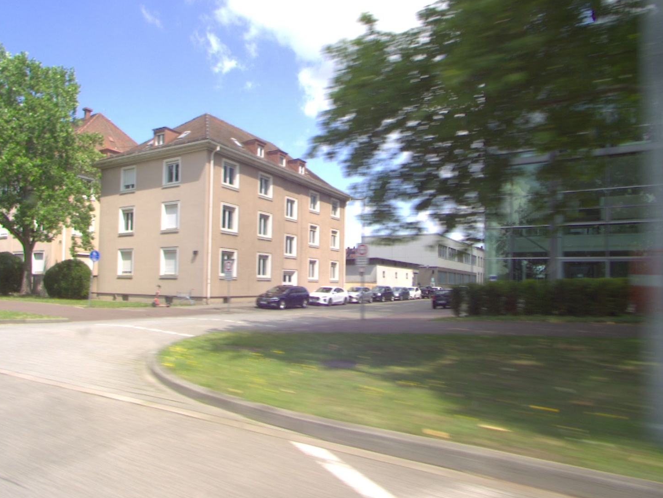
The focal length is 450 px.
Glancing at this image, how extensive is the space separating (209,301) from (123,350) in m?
18.9

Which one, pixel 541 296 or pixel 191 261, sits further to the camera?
pixel 191 261

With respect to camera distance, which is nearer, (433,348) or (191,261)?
(433,348)

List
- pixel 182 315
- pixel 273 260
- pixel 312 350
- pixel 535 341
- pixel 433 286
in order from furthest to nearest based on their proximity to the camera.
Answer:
pixel 433 286
pixel 273 260
pixel 182 315
pixel 535 341
pixel 312 350

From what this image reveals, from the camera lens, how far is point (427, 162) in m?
8.34

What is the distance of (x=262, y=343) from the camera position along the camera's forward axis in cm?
1013

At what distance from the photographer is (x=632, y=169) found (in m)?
39.4

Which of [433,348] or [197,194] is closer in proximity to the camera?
[433,348]

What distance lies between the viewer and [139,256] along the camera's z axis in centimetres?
3135

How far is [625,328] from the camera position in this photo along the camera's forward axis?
573 inches

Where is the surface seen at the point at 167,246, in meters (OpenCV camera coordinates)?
(-11.23, -0.18, 30.06)

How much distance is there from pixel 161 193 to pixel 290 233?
10891 mm

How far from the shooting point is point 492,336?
12.1 metres

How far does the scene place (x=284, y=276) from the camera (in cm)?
3687

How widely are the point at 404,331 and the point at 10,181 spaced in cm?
2833

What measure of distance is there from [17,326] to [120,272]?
734 inches

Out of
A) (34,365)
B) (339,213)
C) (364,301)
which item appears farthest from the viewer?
(339,213)

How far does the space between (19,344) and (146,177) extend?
77.9ft

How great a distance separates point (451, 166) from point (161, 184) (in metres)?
26.0

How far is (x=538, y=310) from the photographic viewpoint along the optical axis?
57.9 ft

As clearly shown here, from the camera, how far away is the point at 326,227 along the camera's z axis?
42.6m

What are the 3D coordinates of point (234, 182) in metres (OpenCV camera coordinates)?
(-6.90, -4.56, 31.55)

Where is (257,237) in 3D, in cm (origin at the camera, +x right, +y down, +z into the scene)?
(-558, -85, 3318)
